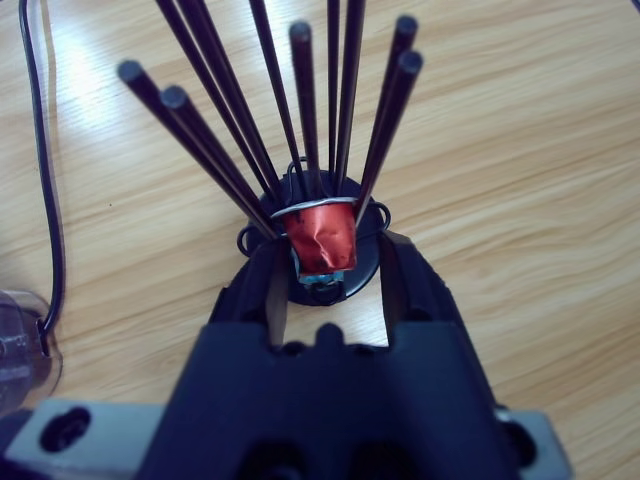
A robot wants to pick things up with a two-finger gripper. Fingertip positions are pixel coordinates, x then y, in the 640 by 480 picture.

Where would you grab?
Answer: [[178, 207], [258, 131]]

